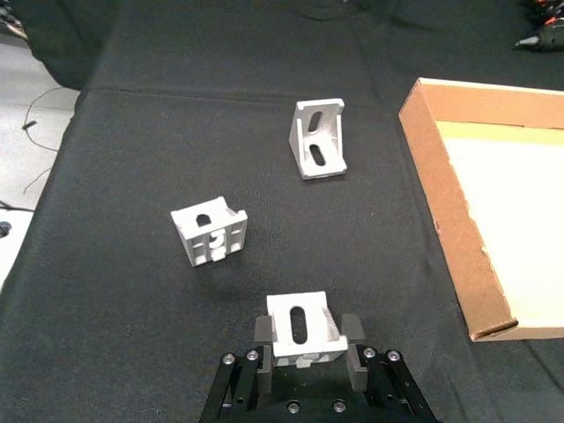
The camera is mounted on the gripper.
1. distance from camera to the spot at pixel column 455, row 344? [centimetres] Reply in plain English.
Relative to the camera, the spot at pixel column 455, row 344 sits at a depth of 21.5 cm.
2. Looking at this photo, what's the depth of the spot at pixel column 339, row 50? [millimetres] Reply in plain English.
The spot at pixel column 339, row 50 sits 352 mm from the camera.
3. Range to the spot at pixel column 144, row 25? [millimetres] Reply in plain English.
Seen from the camera, the spot at pixel column 144, row 25 lies at a depth of 325 mm.
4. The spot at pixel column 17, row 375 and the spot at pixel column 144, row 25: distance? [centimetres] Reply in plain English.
The vector from the spot at pixel column 17, row 375 to the spot at pixel column 144, row 25 has a length of 30.0 cm.
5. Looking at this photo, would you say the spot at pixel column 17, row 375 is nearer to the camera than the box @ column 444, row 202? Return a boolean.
true
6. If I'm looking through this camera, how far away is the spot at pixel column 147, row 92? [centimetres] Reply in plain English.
The distance between the lens and the spot at pixel column 147, row 92 is 28.2 cm.
